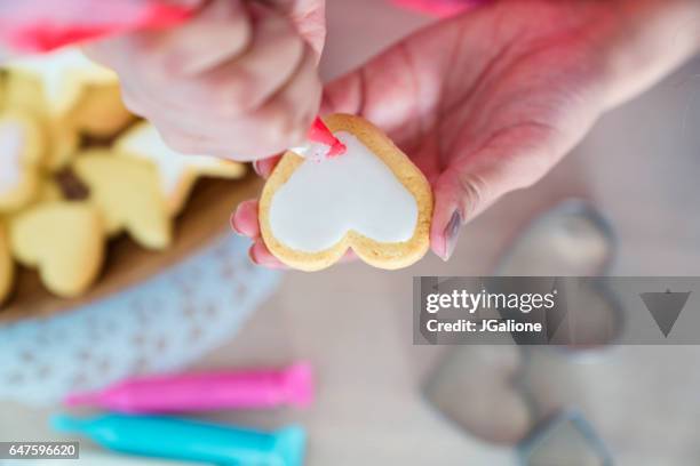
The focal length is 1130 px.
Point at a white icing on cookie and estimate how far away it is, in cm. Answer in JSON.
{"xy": [342, 201], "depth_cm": 38.4}
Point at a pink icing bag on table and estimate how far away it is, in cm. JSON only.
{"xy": [205, 392], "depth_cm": 52.5}
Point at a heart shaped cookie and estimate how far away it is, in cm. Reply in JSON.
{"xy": [347, 203], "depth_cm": 38.3}
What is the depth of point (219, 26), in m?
0.29
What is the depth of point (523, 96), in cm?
45.0
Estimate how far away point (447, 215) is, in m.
0.37
